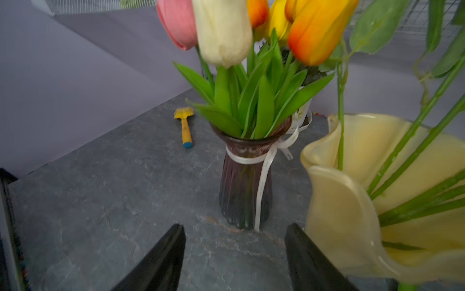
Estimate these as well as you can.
Would you say the purple vase at (241,176) is less than 5 centimetres from the gripper's fingertips? Write 1 for yes and 0 for no.
0

Self-check: in my camera frame, up or down to aim at the long leaf at (378,21)?
Up.

From the jaws, how far left or right is the long leaf at (378,21)?
Right by 12.0 centimetres.

how far in front of the tool tip is the long leaf at (378,21), along the approach
10.2 centimetres.

